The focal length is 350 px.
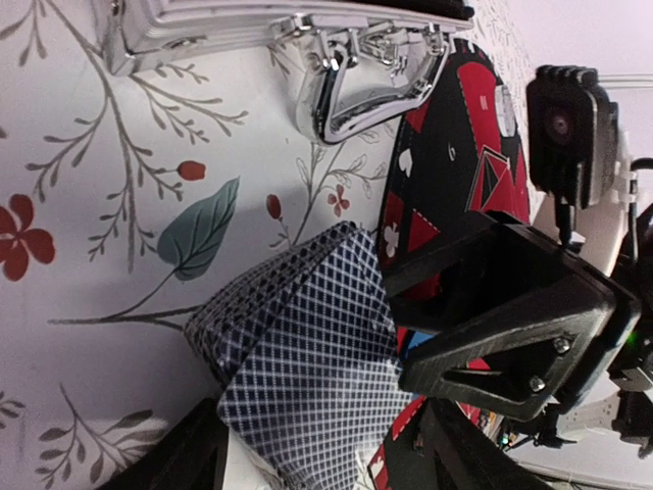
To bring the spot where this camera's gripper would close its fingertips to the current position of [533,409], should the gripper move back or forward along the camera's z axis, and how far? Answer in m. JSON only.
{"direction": "forward", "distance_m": 0.025}

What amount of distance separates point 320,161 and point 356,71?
0.046 meters

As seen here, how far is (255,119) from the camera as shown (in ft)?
0.335

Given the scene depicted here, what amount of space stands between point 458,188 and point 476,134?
0.235 ft

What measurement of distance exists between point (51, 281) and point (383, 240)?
12.9 centimetres

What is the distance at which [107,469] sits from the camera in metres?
0.068

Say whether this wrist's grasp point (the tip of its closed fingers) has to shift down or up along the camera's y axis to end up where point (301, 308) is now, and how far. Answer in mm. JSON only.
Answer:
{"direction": "up", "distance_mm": 35}

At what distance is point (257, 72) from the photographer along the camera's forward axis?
101mm

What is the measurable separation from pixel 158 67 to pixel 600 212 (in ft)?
0.598

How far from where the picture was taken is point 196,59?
85mm

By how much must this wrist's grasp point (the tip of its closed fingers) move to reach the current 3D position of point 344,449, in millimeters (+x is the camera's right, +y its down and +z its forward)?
(6, 16, 5)

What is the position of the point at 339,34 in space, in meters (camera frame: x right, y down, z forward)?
(0.004, -0.059, 0.087)

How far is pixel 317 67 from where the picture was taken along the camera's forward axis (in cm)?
8.7

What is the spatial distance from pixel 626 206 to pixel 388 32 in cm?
12.7

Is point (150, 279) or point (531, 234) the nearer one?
point (150, 279)

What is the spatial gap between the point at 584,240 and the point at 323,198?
12.6 cm

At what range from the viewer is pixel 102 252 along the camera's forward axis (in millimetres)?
71

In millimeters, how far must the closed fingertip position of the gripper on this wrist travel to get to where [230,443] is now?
35

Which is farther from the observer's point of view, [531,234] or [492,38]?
[492,38]

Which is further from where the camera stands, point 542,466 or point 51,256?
point 542,466

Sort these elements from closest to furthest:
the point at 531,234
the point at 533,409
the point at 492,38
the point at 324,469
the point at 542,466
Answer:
1. the point at 324,469
2. the point at 533,409
3. the point at 531,234
4. the point at 492,38
5. the point at 542,466

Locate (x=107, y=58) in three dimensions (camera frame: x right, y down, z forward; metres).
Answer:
(-0.052, -0.043, 0.064)

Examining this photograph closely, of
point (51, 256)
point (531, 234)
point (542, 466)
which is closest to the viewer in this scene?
point (51, 256)

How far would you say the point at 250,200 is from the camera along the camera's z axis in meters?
0.103

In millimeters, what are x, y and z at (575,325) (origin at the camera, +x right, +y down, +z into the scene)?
(88, 30, 98)

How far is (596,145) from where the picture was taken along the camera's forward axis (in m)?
0.095

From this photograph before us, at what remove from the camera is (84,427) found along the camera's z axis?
64 millimetres
